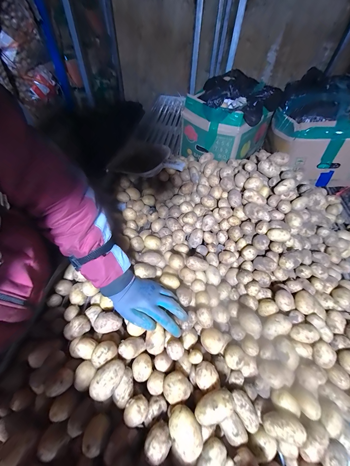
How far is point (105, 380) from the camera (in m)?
0.309
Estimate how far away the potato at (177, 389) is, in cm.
33.6
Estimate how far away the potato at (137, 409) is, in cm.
31.4
